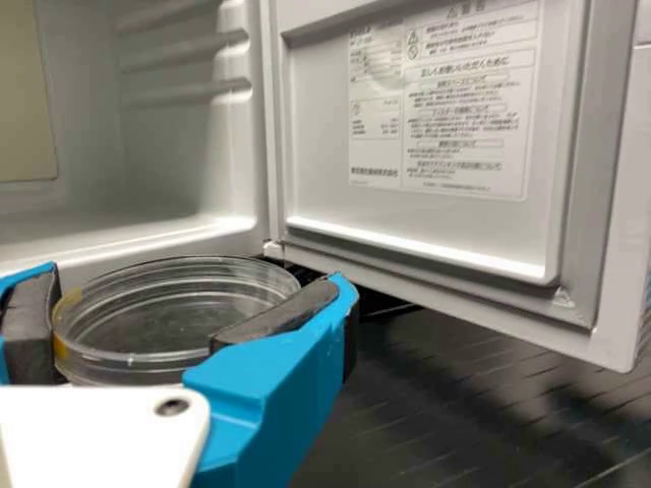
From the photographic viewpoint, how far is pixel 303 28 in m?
0.381

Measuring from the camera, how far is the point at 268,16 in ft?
1.366

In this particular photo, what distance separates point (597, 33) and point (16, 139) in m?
0.592

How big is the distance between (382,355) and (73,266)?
0.241 meters

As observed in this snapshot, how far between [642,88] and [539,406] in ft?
0.589

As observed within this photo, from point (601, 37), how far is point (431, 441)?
21.7cm

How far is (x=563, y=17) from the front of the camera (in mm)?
227

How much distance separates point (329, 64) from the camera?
0.368 metres

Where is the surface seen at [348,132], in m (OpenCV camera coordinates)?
(0.021, -0.086, 0.365)

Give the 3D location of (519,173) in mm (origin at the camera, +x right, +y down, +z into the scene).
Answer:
(111, -38, 258)

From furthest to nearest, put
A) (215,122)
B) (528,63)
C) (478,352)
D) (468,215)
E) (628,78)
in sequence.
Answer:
(215,122) > (478,352) > (468,215) > (528,63) > (628,78)

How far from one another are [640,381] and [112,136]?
622mm

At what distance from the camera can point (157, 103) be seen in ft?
1.839

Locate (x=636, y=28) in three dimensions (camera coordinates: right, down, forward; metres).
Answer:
(0.139, -0.094, 0.202)

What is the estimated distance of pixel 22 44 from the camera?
536 mm

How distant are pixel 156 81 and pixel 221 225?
0.211 metres

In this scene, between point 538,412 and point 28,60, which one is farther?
point 28,60

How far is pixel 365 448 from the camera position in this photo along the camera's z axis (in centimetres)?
24.2

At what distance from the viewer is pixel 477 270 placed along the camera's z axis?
289mm

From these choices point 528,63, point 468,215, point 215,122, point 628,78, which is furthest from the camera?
point 215,122

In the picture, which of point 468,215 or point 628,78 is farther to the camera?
point 468,215

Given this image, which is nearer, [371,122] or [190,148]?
[371,122]

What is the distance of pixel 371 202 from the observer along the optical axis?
359 mm
